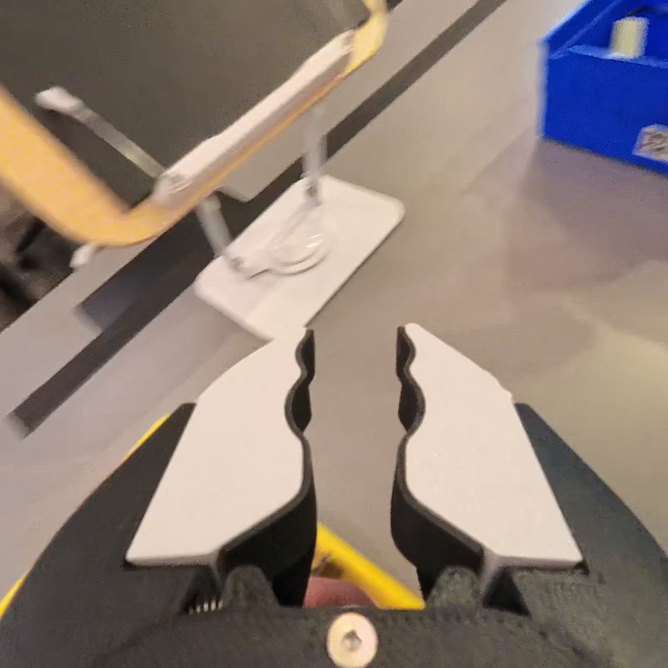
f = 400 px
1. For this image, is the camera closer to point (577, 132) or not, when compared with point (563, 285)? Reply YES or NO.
NO
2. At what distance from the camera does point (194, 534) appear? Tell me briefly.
64 mm from the camera.
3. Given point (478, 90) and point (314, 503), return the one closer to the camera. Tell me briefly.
Closer: point (314, 503)
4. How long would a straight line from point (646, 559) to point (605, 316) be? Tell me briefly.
It's about 350 mm.
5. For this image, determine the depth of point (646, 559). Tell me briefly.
Approximately 57 mm.
